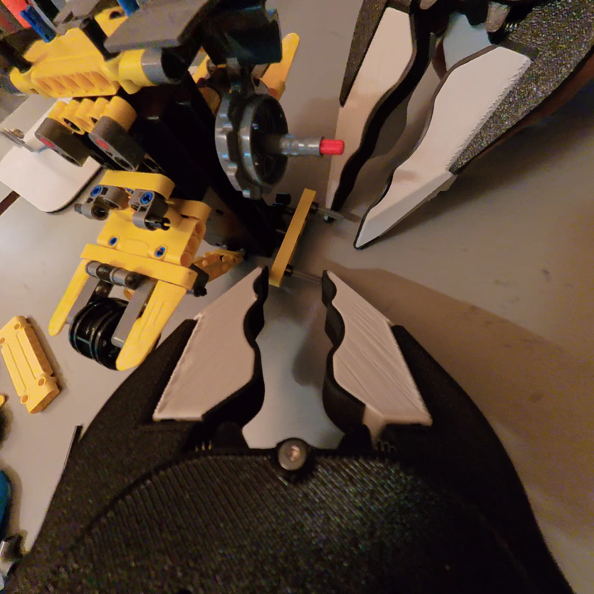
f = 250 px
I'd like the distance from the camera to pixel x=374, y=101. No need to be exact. 13 centimetres from the camera.
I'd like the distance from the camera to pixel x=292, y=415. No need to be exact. 15 centimetres from the camera.
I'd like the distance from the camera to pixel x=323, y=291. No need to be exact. 13 centimetres from the camera.
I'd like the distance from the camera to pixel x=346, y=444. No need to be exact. 6 centimetres from the camera.
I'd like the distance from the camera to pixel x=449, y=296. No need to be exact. 15 centimetres from the camera.
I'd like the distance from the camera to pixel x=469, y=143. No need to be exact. 11 centimetres from the camera.
